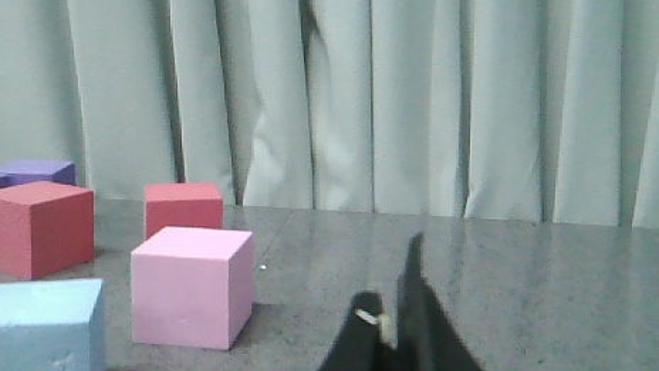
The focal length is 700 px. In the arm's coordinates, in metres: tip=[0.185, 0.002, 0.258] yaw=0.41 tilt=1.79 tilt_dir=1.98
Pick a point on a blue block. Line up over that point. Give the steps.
Blue block: pixel (30, 333)
Where the gripper would land: below the picture
Error right in the picture ≈ -0.175 m
Error up in the picture ≈ 0.210 m
Picture right, in the arm's axes = (cos(yaw), sin(yaw)) = (cos(0.41), sin(0.41)) = (0.917, 0.399)
Picture up, in the arm's axes = (-sin(yaw), cos(yaw)) = (-0.399, 0.917)
Move = error right · picture right + error up · picture up = -0.175 · (0.917, 0.399) + 0.210 · (-0.399, 0.917) = (-0.244, 0.123) m
Goal = tip + move = (0.185, 0.002) + (-0.244, 0.123) = (-0.059, 0.125) m
Length of the move = √((-0.244)² + 0.123²) = 0.273 m
Lined up before moving (within 0.02 m)? 0.273 ≥ 0.02, so no
